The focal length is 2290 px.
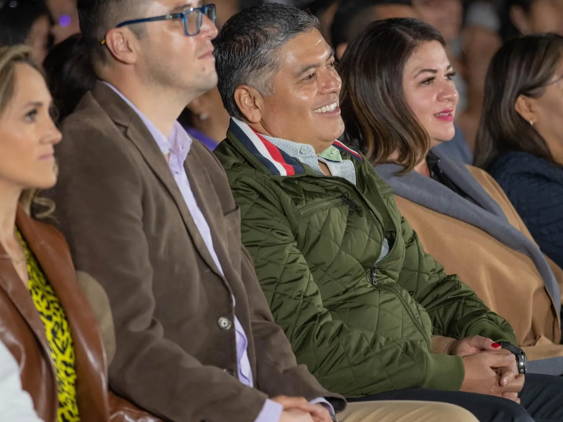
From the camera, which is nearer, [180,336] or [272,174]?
[180,336]

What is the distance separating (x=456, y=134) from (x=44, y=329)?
556 cm

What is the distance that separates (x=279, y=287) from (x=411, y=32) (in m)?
1.67

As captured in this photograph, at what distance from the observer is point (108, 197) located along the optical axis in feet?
14.9

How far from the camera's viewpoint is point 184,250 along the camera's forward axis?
4.76 metres

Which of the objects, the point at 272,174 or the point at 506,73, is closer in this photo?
the point at 272,174

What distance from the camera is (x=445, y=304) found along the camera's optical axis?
20.8 ft

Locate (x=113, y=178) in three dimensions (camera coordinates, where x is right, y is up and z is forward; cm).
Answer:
(-34, 6, 457)

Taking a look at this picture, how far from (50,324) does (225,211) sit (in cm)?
100

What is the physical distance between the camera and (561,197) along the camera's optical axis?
734cm

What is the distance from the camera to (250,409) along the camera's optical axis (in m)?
4.48

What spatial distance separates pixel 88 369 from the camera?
4197mm

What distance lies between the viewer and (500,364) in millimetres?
5625

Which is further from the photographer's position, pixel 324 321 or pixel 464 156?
pixel 464 156

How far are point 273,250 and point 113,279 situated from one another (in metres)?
1.05

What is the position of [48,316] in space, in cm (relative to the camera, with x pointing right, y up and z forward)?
(-44, -20, 432)

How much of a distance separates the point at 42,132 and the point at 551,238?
335 cm

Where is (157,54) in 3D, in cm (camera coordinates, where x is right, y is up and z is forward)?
(-27, 34, 505)

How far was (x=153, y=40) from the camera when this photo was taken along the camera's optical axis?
5053mm

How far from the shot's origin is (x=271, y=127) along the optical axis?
602 cm

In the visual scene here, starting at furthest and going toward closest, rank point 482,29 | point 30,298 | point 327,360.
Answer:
point 482,29
point 327,360
point 30,298

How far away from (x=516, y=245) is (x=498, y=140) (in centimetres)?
105

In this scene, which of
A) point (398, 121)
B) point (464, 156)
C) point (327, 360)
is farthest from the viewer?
point (464, 156)
